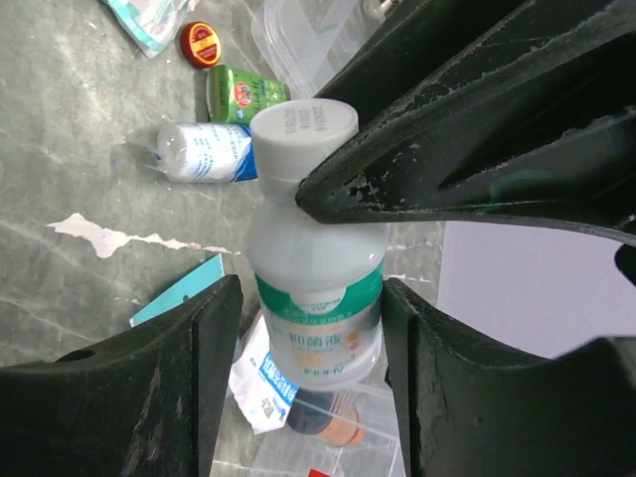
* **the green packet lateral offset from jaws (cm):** left: 5
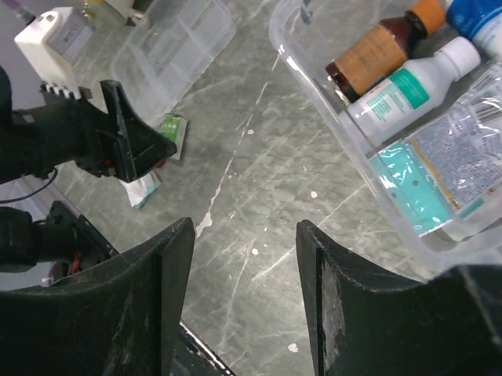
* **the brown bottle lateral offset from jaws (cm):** right: 11
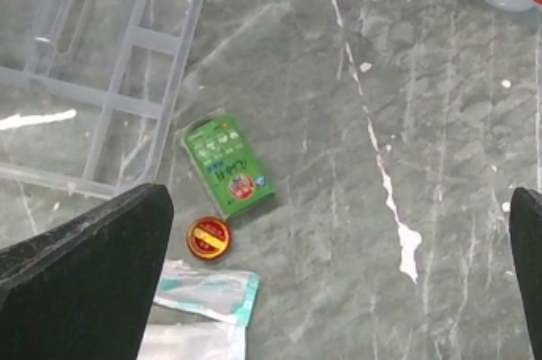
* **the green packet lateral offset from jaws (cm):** left: 8
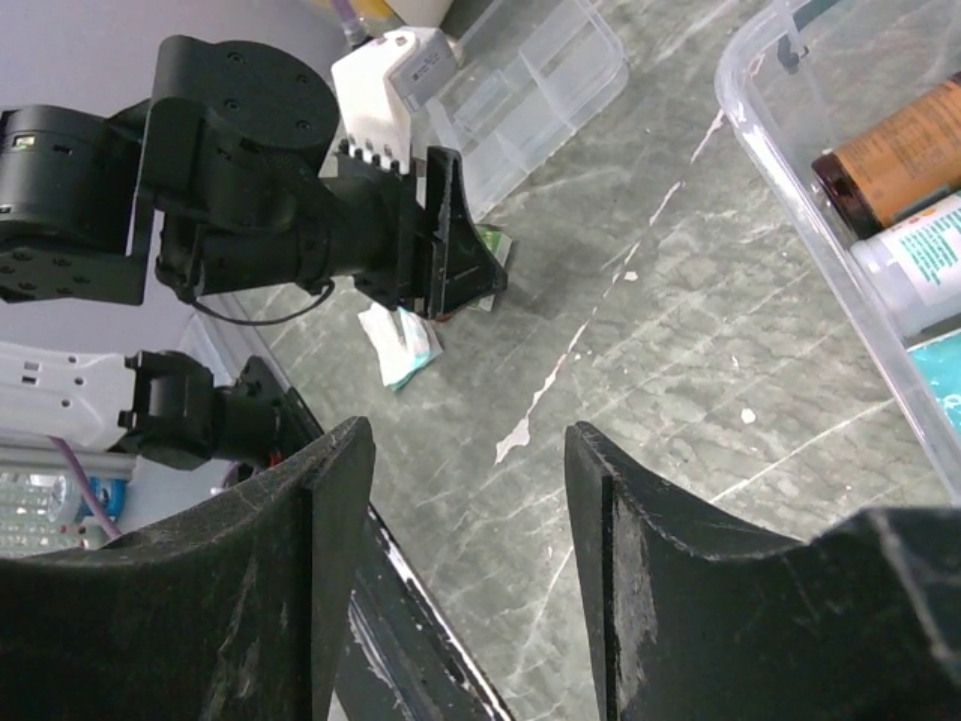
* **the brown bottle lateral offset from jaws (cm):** right: 17
